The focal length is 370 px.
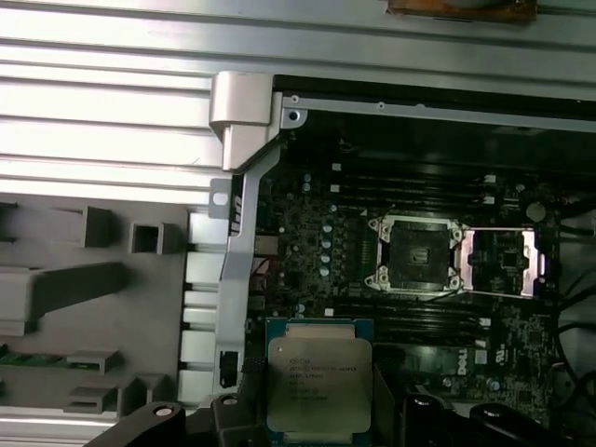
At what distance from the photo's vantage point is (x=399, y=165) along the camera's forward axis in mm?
360

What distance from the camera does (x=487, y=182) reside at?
13.68 inches

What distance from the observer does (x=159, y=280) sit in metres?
0.369

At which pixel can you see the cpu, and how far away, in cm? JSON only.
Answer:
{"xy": [320, 377], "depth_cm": 14.9}

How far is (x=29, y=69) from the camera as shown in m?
0.379

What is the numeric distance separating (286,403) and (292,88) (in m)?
0.163

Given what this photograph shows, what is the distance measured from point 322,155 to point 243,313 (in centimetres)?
19.8

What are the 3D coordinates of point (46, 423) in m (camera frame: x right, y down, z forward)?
(-0.249, 0.195, 0.364)

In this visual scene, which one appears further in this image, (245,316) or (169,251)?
(169,251)

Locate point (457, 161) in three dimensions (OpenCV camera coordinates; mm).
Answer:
(155, -63, 353)

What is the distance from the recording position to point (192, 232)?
14.82 inches

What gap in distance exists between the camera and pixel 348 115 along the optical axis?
0.218 metres

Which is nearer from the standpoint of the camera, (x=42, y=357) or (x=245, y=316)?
(x=245, y=316)

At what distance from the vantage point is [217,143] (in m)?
0.381

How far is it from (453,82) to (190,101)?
0.907 ft

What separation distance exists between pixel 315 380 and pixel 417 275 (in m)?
0.236

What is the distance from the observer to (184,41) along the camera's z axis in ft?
1.258
